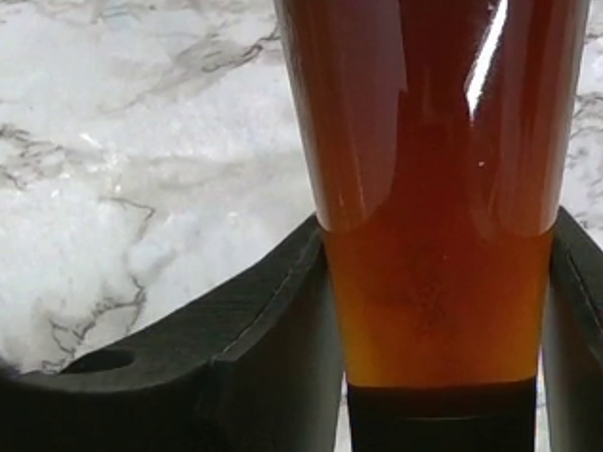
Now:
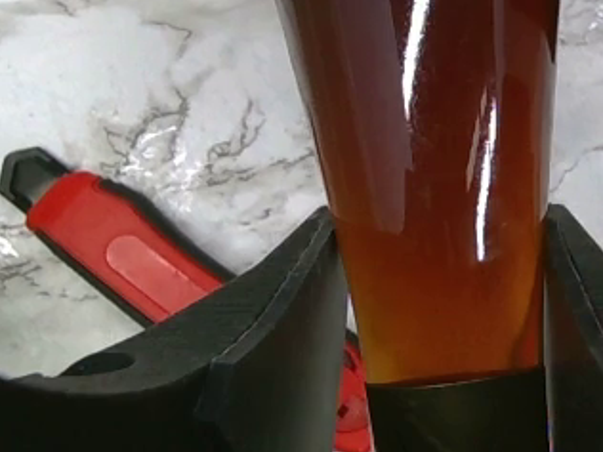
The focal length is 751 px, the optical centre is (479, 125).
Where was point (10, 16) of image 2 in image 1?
out of view
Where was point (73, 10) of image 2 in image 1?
[23, 184]
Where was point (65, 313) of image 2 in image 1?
out of view
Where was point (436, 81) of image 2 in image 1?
moved
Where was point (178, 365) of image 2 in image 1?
on the gripper
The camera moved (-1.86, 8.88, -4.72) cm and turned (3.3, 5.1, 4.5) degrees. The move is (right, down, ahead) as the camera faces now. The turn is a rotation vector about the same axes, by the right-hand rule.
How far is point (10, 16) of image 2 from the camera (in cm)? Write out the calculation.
Same point in image 1: out of view, so can't triangulate
Depth by eye ≈ 27.0 cm
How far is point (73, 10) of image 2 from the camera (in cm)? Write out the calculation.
Same point in image 1: (23, 184)
Lens distortion: small
Corrected for the turn = (23, 184) rotated by (-3.3, -5.1, -4.5) degrees = (-70, 274)
Disparity in y = 274 − 10 = 264 px
Pixels from centre = 274 − 125 = 149 px
Depth = (focal length × move down − pixels from centre × move ahead) ÷ disparity = (751 × 8.88 − 149 × (-4.72)) ÷ 264 = (6668.88 − (-703.28)) ÷ 264 = 7372.16 ÷ 264 = 27.9 cm
